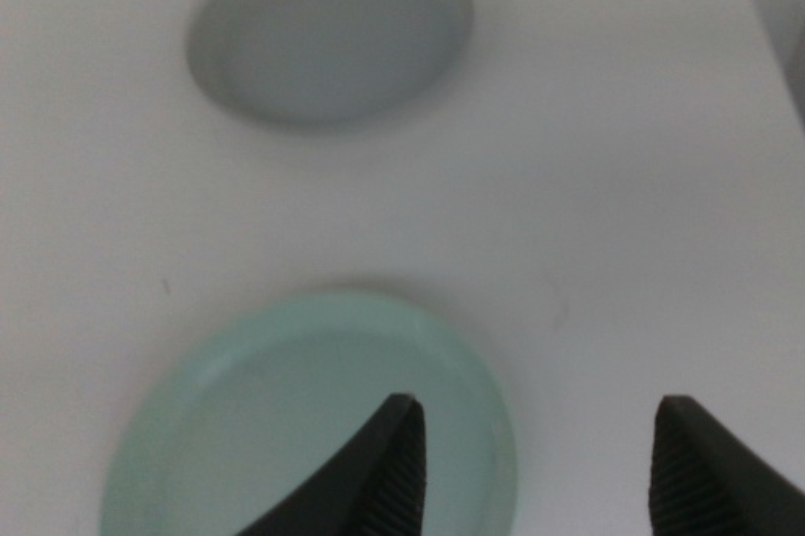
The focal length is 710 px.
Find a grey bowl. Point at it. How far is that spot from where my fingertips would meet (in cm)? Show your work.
Where the fingertips would meet: pixel (540, 441), depth ≈ 11.9 cm
Grey bowl: pixel (328, 43), depth ≈ 45.5 cm
Forward = object depth − fingertip depth = 45.5 − 11.9 = 33.6 cm
Right of the fingertips ≈ -11.8 cm
Down from the fingertips ≈ -16.6 cm
Straight-line distance = √(forward² + right² + down²) = √(33.6² + (-11.8)² + (-16.6)²) = 39.3 cm
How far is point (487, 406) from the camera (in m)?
0.34
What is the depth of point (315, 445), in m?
0.34
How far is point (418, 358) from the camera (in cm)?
35.5
